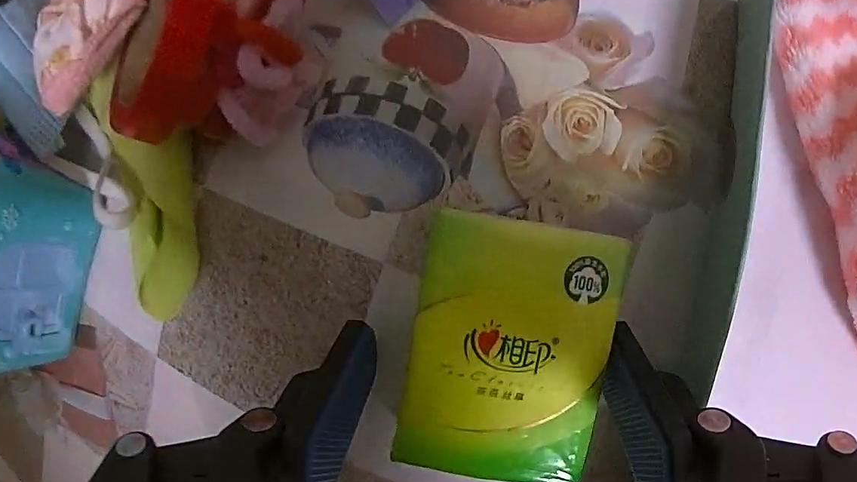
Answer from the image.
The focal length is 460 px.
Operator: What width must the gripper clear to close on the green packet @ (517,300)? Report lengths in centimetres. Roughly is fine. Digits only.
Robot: 4
